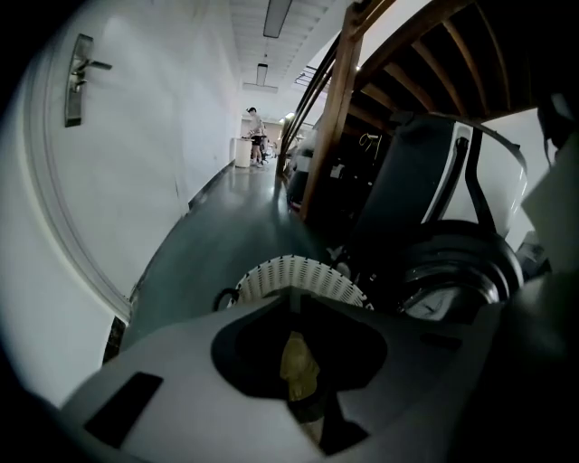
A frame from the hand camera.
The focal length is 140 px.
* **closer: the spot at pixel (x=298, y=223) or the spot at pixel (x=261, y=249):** the spot at pixel (x=261, y=249)
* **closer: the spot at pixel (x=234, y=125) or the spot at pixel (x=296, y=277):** the spot at pixel (x=296, y=277)
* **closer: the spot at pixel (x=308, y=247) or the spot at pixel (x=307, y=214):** the spot at pixel (x=308, y=247)
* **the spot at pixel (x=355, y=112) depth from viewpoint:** 100.1 centimetres
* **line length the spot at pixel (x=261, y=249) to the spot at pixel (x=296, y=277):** 57.2 centimetres
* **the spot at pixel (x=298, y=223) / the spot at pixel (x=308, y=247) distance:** 35.6 centimetres
